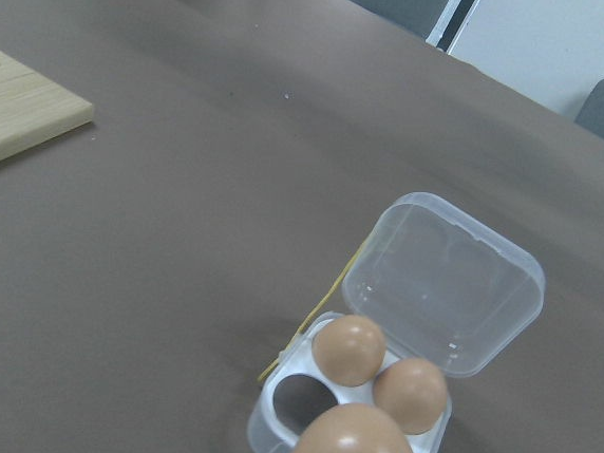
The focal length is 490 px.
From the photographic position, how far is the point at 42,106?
1.372 ft

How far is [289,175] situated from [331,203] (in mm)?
52

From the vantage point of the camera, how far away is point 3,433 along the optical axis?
234 mm

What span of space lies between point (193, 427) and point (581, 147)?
1.022m

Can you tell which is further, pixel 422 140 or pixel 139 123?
pixel 422 140

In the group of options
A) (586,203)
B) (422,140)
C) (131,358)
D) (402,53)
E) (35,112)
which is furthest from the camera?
(402,53)

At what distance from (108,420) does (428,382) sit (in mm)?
175

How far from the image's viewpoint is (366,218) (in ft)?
1.644

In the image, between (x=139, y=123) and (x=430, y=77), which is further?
(x=430, y=77)

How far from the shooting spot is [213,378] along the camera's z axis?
0.297m

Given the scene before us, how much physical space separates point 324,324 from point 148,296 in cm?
11.9

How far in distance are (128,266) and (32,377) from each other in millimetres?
99

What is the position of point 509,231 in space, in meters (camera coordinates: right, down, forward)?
(0.253, 0.006, 0.595)

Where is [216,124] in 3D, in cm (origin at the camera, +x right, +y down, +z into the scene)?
(-9.2, -11.1, 53.6)

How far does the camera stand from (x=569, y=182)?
2.685ft

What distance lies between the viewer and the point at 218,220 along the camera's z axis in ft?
1.357

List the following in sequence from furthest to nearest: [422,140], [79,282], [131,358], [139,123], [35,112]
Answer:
[422,140] → [139,123] → [35,112] → [79,282] → [131,358]

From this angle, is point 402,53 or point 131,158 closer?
point 131,158

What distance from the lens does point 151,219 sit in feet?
1.265

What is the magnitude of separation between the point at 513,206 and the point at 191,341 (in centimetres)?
50.7

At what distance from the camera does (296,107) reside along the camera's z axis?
0.645 m

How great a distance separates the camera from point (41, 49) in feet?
1.718

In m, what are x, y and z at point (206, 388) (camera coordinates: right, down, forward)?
(-0.057, 0.096, 0.290)
